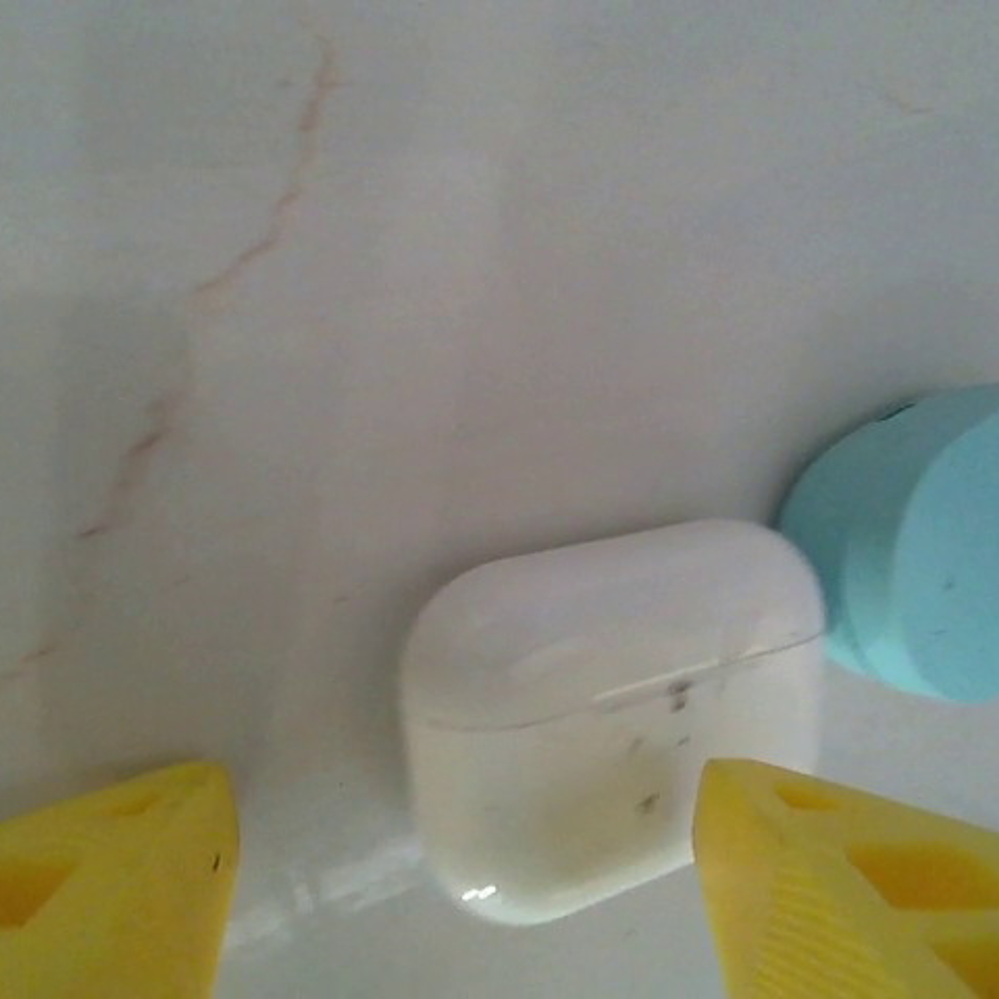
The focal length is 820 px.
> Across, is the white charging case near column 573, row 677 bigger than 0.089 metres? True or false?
False.
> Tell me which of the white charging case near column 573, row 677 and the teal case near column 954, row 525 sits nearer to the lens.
That would be the white charging case.
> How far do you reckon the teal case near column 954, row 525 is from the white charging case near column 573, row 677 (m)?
I'd say 0.059 metres.
